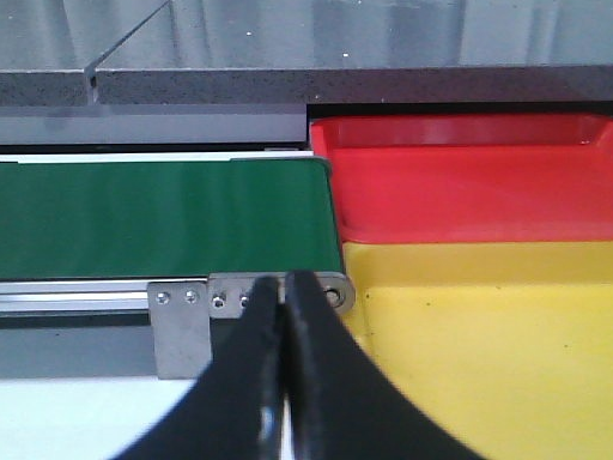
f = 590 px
Say the robot moves its gripper 10cm forward in the direction it's pointing. Would the fingertips end up past where they'd be level with the yellow tray near 528,345?
(A) No
(B) Yes
Answer: A
what side of the yellow tray near 528,345 is the gripper on, horizontally speaking, in this image?
(A) right
(B) left
Answer: B
What horizontal direction, left or right, takes the green conveyor belt near 10,221 to the yellow tray near 528,345 in this picture?
(A) right
(B) left
Answer: A
In this photo, would you say the yellow tray near 528,345 is down or up from the green conveyor belt near 10,221?
(A) up
(B) down
Answer: B
